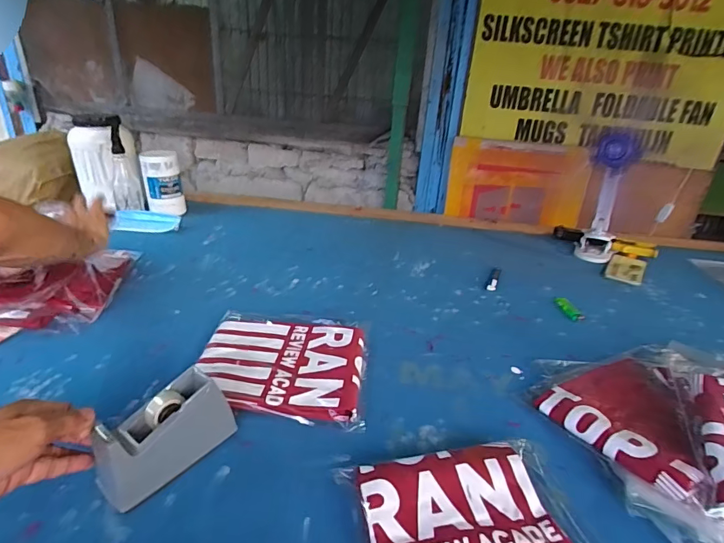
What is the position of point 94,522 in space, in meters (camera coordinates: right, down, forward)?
(-0.262, 0.246, 0.417)

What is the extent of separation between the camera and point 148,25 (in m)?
1.496

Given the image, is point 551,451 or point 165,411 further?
point 551,451

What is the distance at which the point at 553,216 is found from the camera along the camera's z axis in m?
1.383

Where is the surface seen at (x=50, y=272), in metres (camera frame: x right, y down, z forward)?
(-0.570, 0.002, 0.778)

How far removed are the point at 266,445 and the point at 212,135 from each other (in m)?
1.312

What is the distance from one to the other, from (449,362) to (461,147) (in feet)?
2.993

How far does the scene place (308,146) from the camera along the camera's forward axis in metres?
1.515

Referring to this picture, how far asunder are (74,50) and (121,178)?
0.790 metres

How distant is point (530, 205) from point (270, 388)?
1.120 meters

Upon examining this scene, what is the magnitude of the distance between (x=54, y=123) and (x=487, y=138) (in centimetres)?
159.6

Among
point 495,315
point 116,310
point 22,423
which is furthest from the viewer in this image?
point 495,315

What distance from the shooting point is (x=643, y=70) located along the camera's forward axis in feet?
4.072

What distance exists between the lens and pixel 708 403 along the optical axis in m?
0.522

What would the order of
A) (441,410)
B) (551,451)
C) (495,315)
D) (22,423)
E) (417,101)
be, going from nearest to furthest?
1. (22,423)
2. (551,451)
3. (441,410)
4. (495,315)
5. (417,101)

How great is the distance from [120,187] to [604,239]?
126.3 centimetres

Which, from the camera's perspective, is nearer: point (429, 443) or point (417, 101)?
point (429, 443)

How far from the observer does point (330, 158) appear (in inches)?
59.85

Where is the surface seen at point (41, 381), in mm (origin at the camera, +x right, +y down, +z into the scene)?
(-443, 152, 588)

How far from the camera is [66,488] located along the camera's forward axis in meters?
0.447

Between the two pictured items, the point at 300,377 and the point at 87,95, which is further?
the point at 87,95

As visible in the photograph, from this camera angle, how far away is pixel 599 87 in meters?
1.279

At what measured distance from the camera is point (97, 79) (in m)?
1.565
